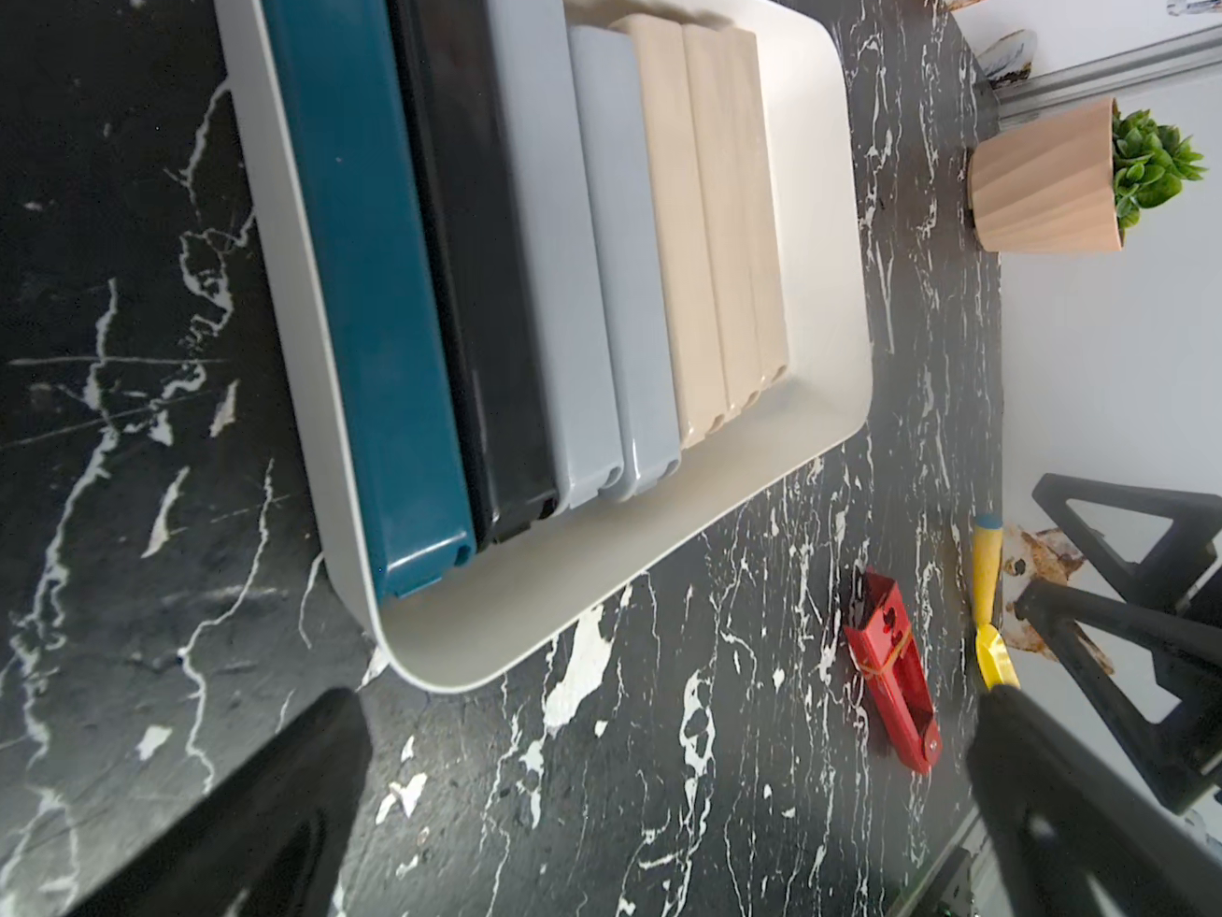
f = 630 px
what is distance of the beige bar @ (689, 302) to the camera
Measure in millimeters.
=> Around 220 mm
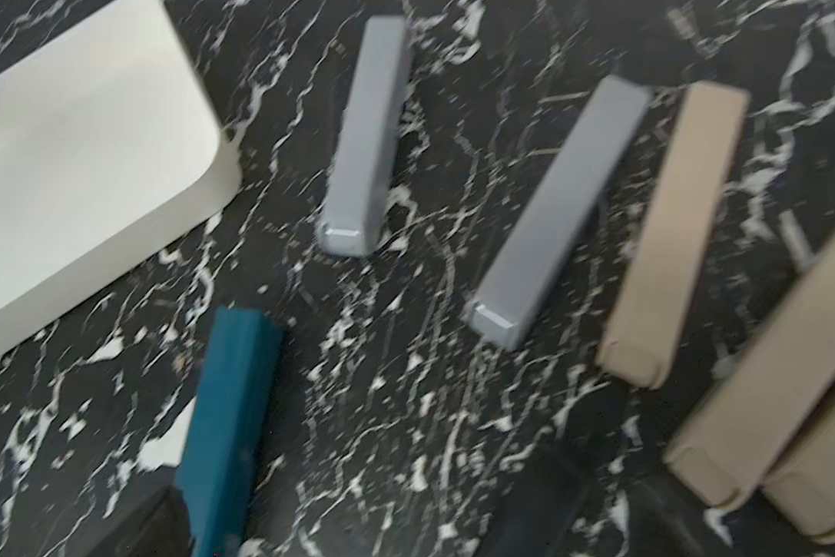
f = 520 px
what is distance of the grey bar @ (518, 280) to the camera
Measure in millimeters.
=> Around 245 mm
